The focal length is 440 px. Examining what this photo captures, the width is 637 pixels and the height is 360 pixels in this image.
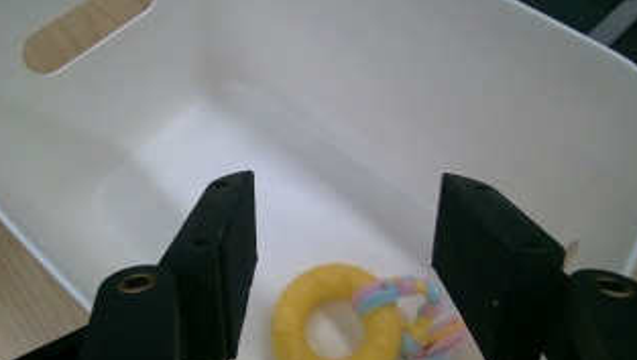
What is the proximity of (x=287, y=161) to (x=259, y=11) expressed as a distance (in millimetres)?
98

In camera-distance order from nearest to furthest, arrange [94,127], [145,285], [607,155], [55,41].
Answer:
[145,285] < [607,155] < [94,127] < [55,41]

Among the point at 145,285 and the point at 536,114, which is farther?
the point at 536,114

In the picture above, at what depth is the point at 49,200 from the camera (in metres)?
0.25

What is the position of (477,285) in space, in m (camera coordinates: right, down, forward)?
(0.031, 0.021, 0.087)

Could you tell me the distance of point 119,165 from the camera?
0.965ft

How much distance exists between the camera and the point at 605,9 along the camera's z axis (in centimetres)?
137.0

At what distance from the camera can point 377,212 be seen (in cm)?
28.7

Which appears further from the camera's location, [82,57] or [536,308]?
[82,57]

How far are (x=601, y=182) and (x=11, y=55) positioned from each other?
26.9cm

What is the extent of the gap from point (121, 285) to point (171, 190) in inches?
9.22

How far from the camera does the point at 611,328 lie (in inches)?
2.37

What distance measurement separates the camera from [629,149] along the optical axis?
166 millimetres

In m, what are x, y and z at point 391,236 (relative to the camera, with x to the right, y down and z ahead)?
(0.046, 0.036, 0.279)

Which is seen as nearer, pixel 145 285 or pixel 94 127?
pixel 145 285

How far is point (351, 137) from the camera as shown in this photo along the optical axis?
30.4 centimetres

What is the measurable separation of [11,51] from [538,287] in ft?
0.78

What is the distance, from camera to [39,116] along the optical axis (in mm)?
235

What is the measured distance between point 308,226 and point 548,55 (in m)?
0.16

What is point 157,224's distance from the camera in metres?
0.28

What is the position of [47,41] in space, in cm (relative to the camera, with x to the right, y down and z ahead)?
(-22.5, -11.5, 36.5)

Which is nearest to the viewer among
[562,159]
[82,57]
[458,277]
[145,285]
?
[145,285]

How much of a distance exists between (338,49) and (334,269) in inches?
4.96
